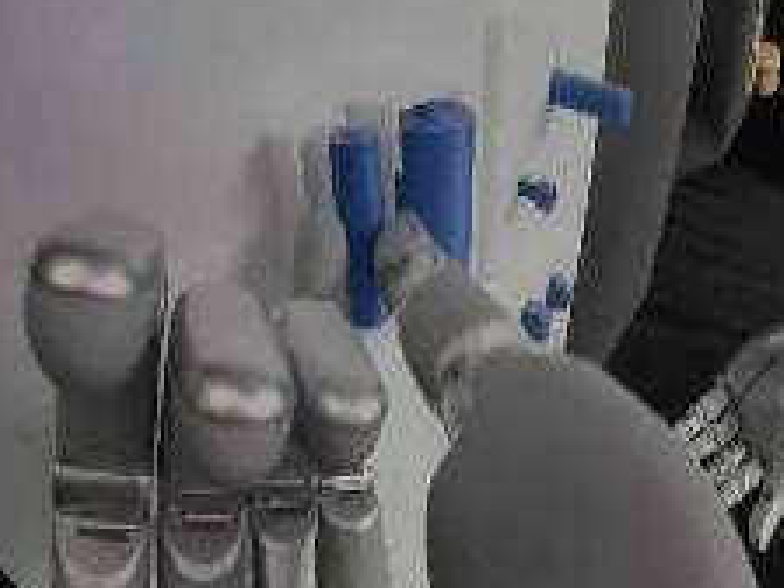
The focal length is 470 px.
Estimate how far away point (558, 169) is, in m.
0.28
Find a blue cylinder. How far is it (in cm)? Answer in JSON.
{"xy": [439, 141], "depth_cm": 14.0}
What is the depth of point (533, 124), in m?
0.23
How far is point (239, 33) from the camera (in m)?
0.11
